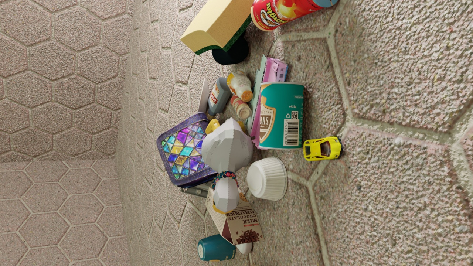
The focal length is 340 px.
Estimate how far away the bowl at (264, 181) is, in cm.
86.6
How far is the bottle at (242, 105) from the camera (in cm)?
98.0
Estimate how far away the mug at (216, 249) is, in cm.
110.3
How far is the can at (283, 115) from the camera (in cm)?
76.8
